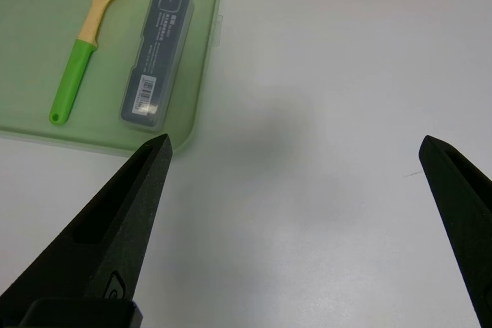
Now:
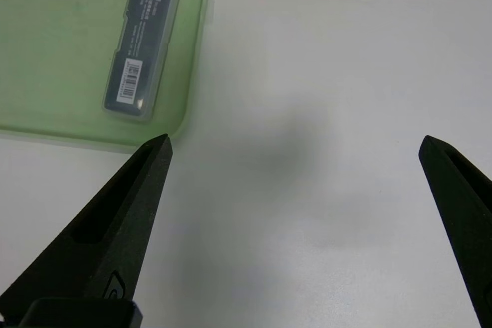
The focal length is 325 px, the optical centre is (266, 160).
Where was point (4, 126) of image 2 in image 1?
[26, 131]
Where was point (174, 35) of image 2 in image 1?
[185, 54]
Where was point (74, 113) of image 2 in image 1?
[91, 121]
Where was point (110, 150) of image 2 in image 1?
[122, 155]
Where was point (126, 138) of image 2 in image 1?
[138, 146]
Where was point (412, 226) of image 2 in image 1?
[394, 234]
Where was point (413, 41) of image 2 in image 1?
[400, 68]
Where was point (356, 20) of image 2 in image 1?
[349, 47]
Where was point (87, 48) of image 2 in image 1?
[106, 62]
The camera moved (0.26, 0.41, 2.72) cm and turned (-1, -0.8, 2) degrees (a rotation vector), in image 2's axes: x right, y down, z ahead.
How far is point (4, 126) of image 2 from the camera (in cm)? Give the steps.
Match in image 1: (26, 131)
Lens distortion: small
With the camera's turn undone = (26, 131) rotated by (1, 0.8, -2) degrees = (32, 134)
Parallax in x = 32 − 4 = 28 px
Pixels from centre = 32 − 266 = -234 px
Depth = (focal length × move right − pixels from centre × move ahead) / parallax = (325 × 0.26 − (-234) × 2.72) / 28 = (84.5 − (-636.48)) / 28 = 720.98 / 28 = 25.7 cm
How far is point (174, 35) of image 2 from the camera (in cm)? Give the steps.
Match in image 1: (185, 54)
Lens distortion: small
With the camera's turn undone = (185, 54) rotated by (1, 0.8, -2) degrees = (186, 51)
Parallax in y = 51 − 35 = 16 px
Pixels from centre = 51 − 160 = -109 px
Depth = (focal length × move down − pixels from centre × move ahead) / parallax = (325 × 0.41 − (-109) × 2.72) / 16 = (133.25 − (-296.48)) / 16 = 429.73 / 16 = 26.9 cm
